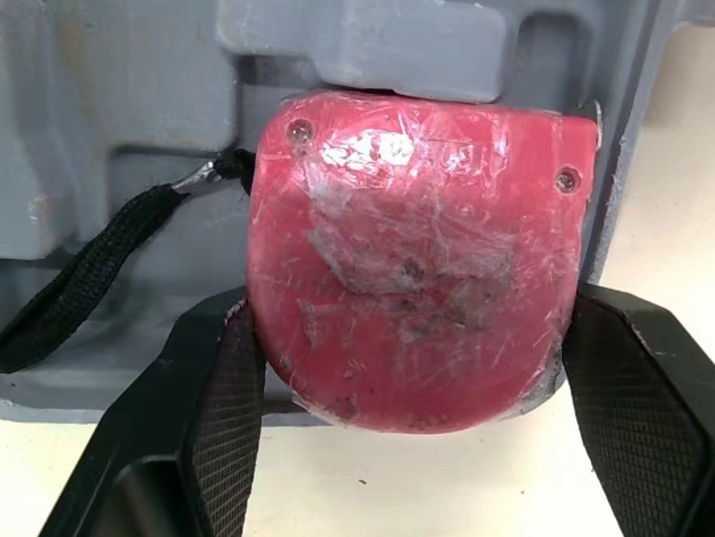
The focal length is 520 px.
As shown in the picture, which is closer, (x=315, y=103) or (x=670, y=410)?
(x=670, y=410)

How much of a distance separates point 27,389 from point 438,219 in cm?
7.9

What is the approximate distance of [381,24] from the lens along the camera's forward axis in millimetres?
82

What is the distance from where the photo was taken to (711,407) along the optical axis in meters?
0.061

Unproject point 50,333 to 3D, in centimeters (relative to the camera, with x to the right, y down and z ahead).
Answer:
(-5.6, 1.2, 9.5)

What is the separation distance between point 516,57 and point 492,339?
50 millimetres

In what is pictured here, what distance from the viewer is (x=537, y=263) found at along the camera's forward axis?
0.084 m

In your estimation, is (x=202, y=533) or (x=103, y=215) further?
(x=103, y=215)

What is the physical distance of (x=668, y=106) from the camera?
100 mm

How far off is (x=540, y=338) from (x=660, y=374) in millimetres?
22

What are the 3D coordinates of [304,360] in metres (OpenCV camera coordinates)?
(-0.009, 0.015, 0.086)

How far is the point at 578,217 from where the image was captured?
8.5cm

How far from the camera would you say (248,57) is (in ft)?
0.290

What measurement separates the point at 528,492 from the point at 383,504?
0.038 m

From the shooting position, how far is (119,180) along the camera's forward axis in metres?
0.095

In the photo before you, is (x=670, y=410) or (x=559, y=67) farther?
(x=559, y=67)

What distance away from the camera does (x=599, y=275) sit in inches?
3.83

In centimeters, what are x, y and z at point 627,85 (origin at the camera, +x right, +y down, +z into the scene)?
(4.6, -3.1, 8.6)

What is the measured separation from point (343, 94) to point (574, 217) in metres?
0.043

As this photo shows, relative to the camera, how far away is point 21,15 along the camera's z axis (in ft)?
0.262

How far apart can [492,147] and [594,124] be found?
18mm
